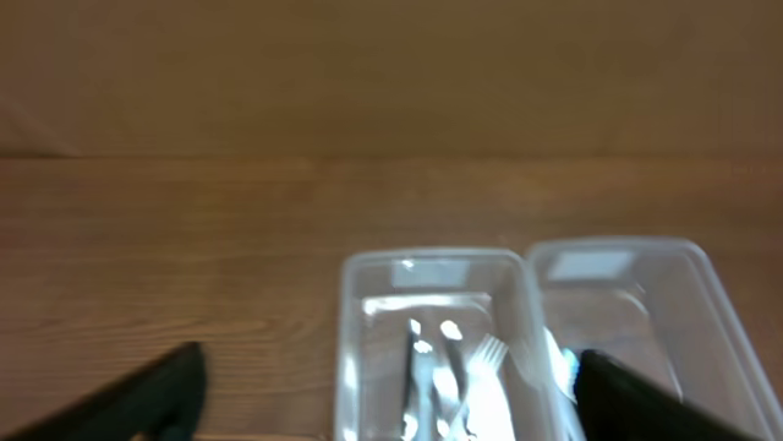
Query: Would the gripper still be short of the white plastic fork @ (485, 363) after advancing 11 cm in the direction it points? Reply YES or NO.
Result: YES.
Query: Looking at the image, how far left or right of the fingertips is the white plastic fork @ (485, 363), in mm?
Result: right: 104
